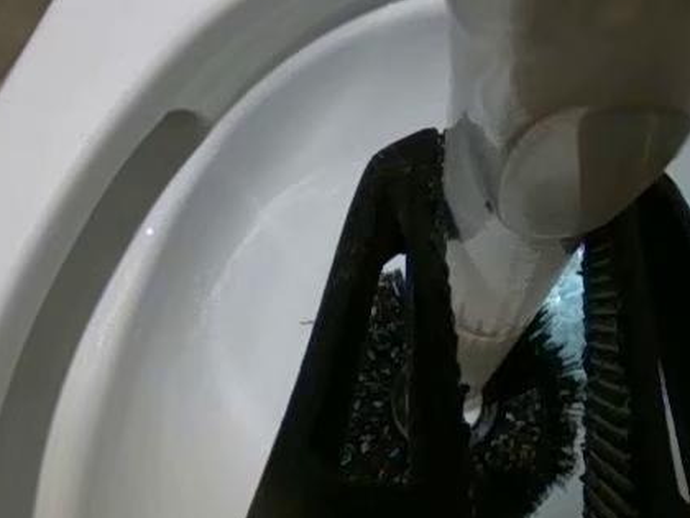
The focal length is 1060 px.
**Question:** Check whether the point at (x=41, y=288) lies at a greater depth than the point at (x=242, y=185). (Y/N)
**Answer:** N

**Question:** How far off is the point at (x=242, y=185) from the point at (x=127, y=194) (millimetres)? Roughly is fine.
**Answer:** 60 mm

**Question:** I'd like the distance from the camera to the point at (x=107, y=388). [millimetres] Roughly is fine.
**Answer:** 440 mm

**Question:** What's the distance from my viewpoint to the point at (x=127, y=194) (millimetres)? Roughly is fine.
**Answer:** 404 mm

